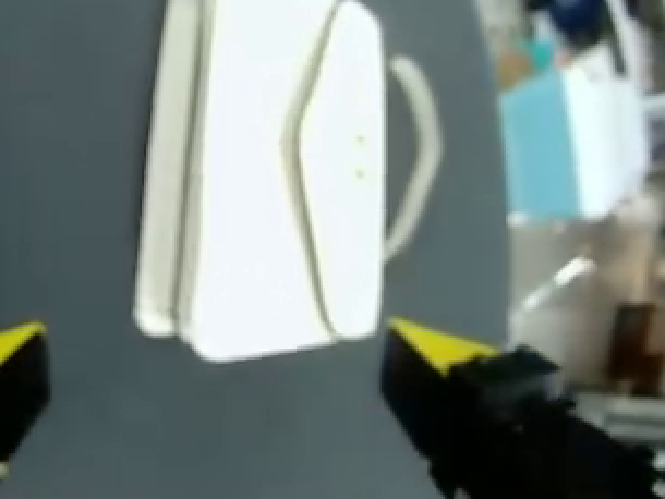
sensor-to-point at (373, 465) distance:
371 millimetres
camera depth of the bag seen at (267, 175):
205 millimetres
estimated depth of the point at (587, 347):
3646 millimetres
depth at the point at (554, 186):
1669 millimetres
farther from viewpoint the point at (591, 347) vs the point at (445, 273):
the point at (591, 347)
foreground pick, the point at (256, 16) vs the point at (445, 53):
the point at (256, 16)
